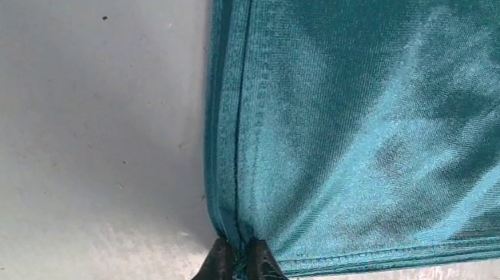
* **left or right from the gripper to the cloth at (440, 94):** right
* **jaw tips to the cloth forward along the gripper's pointing direction:** 3.4cm
